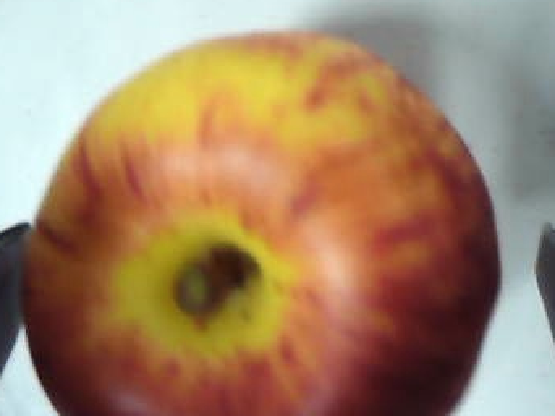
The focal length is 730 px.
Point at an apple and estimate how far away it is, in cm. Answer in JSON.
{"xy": [262, 254], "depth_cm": 9.3}
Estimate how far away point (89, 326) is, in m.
0.097
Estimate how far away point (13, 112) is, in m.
0.162
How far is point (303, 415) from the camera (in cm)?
8.9
